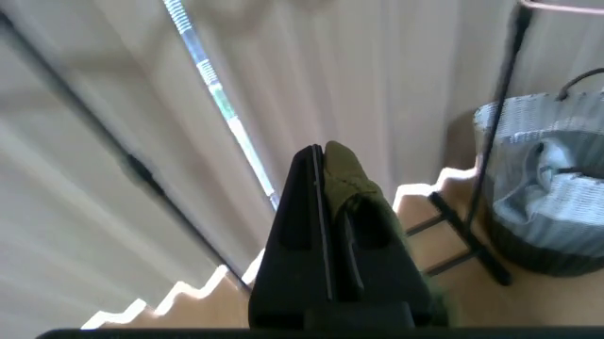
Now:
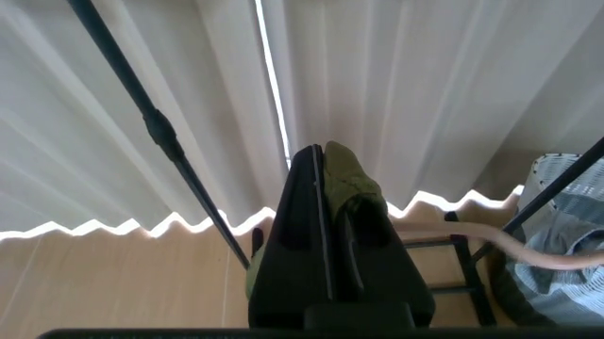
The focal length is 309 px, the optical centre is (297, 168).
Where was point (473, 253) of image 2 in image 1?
[464, 219]
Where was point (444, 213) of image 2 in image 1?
[428, 197]
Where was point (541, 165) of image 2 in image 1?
[479, 117]
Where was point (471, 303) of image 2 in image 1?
[482, 266]
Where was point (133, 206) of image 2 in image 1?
[134, 286]
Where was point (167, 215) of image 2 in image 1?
[171, 287]
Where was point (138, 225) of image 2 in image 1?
[145, 304]
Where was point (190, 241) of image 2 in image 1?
[200, 306]
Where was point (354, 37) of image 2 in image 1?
[287, 58]
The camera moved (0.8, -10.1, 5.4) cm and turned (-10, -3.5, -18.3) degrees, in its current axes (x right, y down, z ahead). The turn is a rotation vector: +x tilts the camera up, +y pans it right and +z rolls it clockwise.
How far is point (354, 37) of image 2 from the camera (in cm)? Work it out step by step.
In image 1: (287, 58)
Lens distortion: small
Corrected for the turn = (287, 58) rotated by (10, 3.5, 18.3) degrees = (353, -1)
Shift in y = -1 − 37 = -38 px
Pixels from centre = -1 − 168 = -169 px
Depth = (focal length × move down − pixels from centre × move ahead) / shift = (309 × (-10.1) − (-169) × 5.4) / (-38) = (-3120.9 − (-912.6)) / (-38) = -2208.3 / (-38) = 58.1 cm
